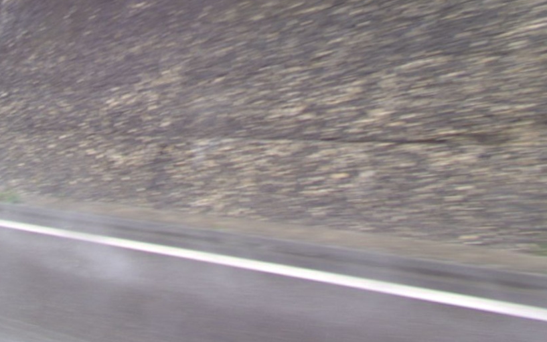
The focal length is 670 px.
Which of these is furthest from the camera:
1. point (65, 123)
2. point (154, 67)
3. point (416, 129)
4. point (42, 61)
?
point (42, 61)

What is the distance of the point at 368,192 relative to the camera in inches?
295

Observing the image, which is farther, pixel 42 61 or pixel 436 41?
pixel 42 61

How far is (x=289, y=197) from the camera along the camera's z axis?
7972 millimetres

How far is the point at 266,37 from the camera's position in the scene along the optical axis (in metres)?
8.61

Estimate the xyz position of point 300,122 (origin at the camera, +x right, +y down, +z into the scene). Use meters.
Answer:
(0.30, -0.55, 8.06)

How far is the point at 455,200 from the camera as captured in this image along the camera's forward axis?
23.3ft

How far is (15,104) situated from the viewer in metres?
11.0

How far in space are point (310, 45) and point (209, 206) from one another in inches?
90.7

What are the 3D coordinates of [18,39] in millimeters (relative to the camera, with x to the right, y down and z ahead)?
(-4581, -2294, 11371)

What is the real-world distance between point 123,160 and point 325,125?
3.04 metres

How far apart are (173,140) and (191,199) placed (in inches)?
32.5

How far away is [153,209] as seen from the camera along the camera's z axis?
893cm

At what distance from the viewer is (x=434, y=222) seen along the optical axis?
281 inches

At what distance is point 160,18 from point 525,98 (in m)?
4.93

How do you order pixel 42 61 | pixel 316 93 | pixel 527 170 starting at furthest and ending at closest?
1. pixel 42 61
2. pixel 316 93
3. pixel 527 170

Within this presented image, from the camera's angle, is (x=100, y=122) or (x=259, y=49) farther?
(x=100, y=122)

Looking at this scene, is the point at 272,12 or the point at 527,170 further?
the point at 272,12

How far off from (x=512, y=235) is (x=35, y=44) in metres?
8.10

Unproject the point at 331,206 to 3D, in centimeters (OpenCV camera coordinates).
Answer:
(62, 37, 774)

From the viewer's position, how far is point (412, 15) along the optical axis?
770cm

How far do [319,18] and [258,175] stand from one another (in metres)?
2.00

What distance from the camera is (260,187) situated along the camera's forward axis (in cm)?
816
